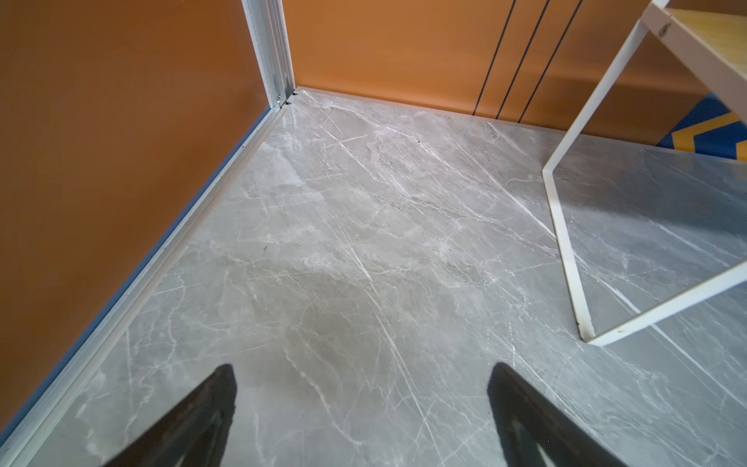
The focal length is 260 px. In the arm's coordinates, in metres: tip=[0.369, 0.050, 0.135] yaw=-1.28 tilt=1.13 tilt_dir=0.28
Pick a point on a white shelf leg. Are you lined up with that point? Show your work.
White shelf leg: pixel (566, 242)
Where the gripper would land if lowered straight down: (356, 414)
Gap right in the picture ≈ 0.218 m
Gap up in the picture ≈ 0.138 m
Picture right, in the arm's axes = (cos(yaw), sin(yaw)) = (cos(-1.28), sin(-1.28)) = (0.287, -0.958)
Picture up, in the arm's axes = (-sin(yaw), cos(yaw)) = (0.958, 0.287)
Move = gap right × picture right + gap up × picture up = 0.218 × (0.287, -0.958) + 0.138 × (0.958, 0.287) = (0.195, -0.169) m
Target = tip + move = (0.369, 0.050) + (0.195, -0.169) = (0.564, -0.119) m
Length of the move = √(0.195² + (-0.169)²) = 0.258 m
Lined up (within 0.02 m)? 0.258 ≥ 0.02, so no
